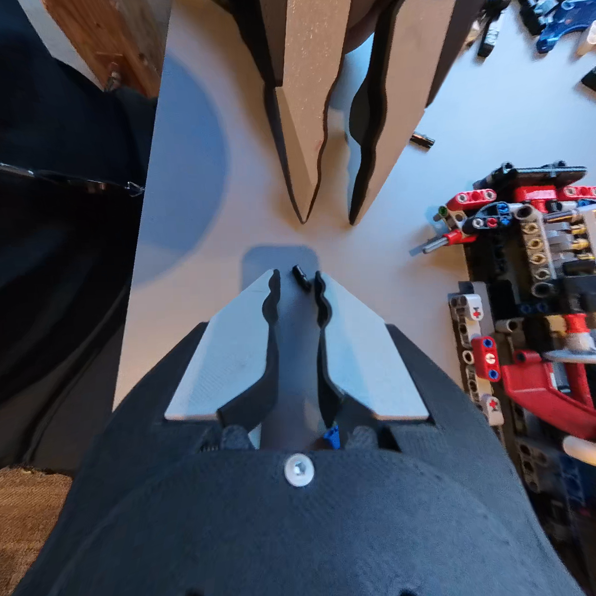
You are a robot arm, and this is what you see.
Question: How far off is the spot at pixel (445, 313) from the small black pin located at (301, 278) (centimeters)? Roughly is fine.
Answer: Close to 9 centimeters.

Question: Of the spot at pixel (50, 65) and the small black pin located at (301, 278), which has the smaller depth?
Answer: Should be the small black pin located at (301, 278).

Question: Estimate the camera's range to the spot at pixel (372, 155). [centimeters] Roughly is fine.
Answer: Its depth is about 13 centimeters.

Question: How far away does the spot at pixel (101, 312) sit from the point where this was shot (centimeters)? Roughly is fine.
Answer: About 20 centimeters.

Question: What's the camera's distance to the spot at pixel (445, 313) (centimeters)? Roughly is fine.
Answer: It's 16 centimeters away.

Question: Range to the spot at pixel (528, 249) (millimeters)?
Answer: That's 131 millimeters.

